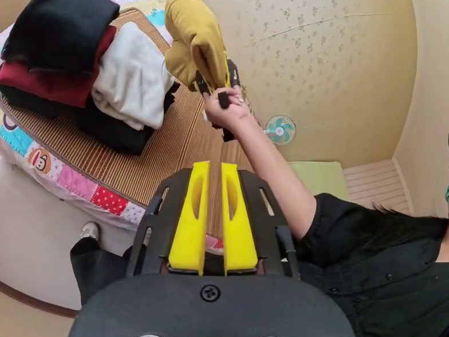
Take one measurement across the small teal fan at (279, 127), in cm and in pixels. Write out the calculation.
Real span: about 34.5 cm
Edges: (270, 118), (292, 140)
Span in pixels = sqrt((292 - 270)^2 + (140 - 118)^2) = 31 px
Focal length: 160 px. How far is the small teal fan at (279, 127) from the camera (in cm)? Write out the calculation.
Depth = focal length * real span / span in pixels = 160 * 34.5 / 31 = 178.1 cm
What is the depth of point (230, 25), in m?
1.083
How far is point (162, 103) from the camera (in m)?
0.432
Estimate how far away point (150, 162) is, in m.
0.546
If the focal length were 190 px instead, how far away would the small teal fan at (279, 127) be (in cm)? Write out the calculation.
Depth = focal length * real span / span in pixels = 190 * 34.5 / 31 = 211.5 cm
